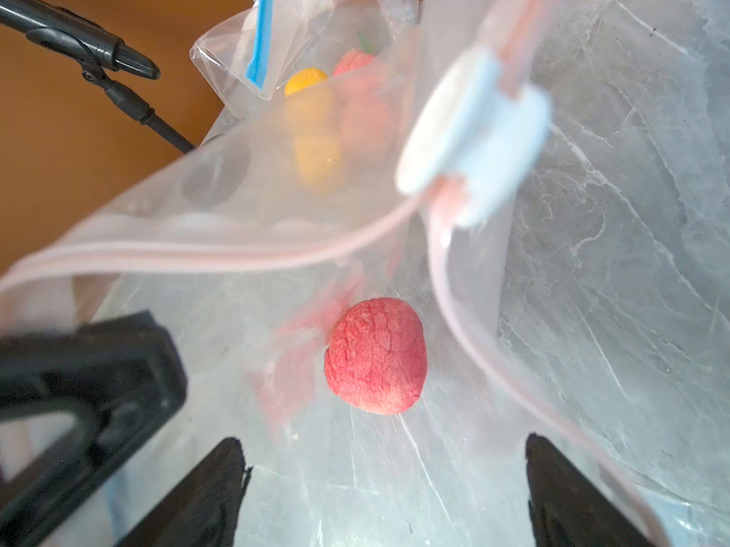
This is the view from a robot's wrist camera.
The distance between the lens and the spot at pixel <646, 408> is 224 mm.
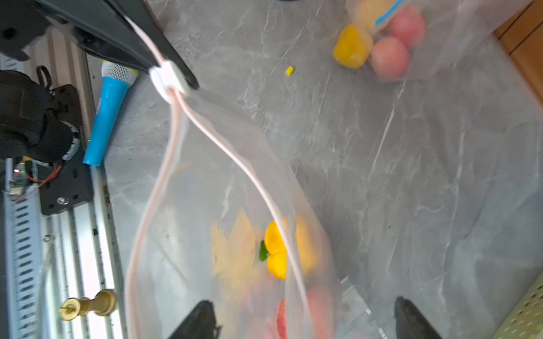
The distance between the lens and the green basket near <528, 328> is 323 mm.
